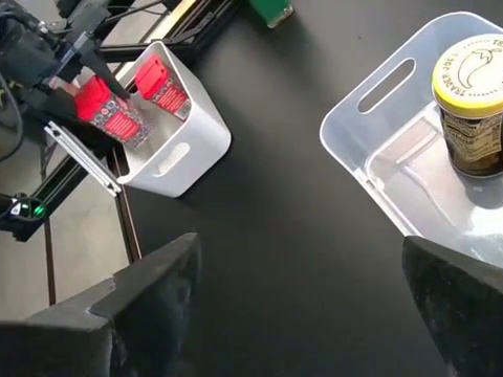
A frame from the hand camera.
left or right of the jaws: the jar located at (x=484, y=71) The jar located at (x=484, y=71)? right.
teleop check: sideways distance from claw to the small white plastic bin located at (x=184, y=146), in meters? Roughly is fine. 0.11 meters left to line up with the small white plastic bin located at (x=184, y=146).
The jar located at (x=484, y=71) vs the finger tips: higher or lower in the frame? The jar located at (x=484, y=71) is higher in the frame.
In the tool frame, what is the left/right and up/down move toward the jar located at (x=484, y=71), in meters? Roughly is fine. To center the jar located at (x=484, y=71) on the tool axis, the gripper moves 0.11 meters right and 0.05 meters up.
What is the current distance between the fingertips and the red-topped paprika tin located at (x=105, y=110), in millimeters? Close to 384 millimeters.
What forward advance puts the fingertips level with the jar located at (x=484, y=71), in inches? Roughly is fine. Estimated 4 inches.
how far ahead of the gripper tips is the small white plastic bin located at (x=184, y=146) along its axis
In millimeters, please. Roughly 293 millimeters.
